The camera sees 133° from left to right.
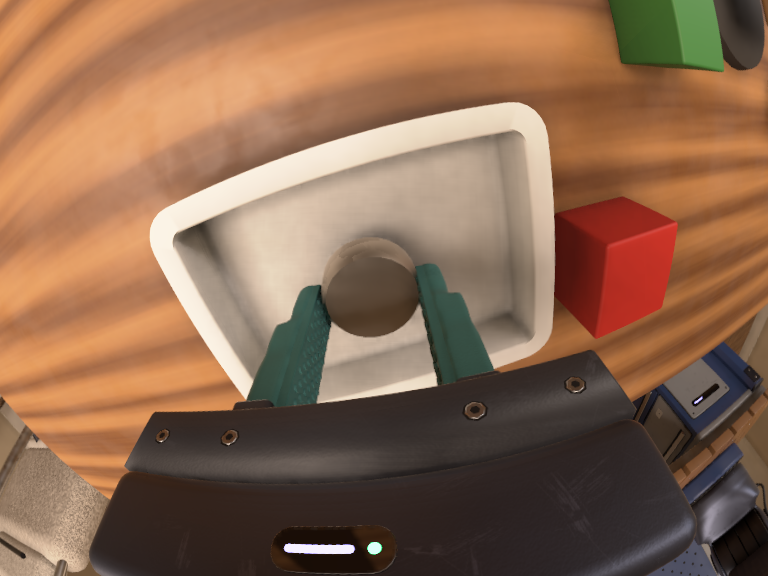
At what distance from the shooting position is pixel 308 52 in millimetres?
120

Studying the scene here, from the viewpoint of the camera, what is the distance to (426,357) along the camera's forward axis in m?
0.184

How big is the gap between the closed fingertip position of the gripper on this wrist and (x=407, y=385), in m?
0.058

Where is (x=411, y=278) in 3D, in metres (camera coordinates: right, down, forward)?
(0.011, -0.004, 0.138)

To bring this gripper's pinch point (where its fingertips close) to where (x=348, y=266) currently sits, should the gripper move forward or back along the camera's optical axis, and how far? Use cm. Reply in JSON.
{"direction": "back", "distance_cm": 2.1}

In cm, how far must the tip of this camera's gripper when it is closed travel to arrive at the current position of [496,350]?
7.8

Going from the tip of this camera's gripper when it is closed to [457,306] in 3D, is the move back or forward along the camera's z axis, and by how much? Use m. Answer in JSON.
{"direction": "back", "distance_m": 0.042}

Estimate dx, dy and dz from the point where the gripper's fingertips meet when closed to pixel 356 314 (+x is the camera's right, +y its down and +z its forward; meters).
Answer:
(-0.006, 0.009, -0.009)

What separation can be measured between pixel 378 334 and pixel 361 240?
4.3cm

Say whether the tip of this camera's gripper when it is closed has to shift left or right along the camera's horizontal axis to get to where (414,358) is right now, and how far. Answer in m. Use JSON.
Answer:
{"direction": "right", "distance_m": 0.023}

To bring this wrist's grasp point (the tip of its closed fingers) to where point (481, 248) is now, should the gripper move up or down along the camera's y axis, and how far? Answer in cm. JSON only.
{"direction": "up", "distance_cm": 2.4}

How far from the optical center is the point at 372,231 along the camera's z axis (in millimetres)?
163

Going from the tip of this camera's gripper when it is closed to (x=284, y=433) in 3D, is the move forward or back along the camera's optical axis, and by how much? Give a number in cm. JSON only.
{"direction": "back", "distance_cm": 9.3}

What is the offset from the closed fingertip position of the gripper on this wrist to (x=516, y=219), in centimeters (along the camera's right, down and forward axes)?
(7.1, -3.6, 0.0)

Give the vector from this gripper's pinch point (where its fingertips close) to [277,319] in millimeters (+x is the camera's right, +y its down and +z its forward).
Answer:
(-55, 15, 28)

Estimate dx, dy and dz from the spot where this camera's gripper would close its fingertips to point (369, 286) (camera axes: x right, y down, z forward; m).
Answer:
(0.000, -0.003, -0.015)

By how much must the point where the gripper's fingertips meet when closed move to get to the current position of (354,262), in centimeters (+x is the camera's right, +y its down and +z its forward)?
(-0.6, -1.3, -2.1)

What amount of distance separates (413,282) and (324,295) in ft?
0.124

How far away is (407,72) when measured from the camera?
0.130 m

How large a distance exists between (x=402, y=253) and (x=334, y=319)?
1.62 inches
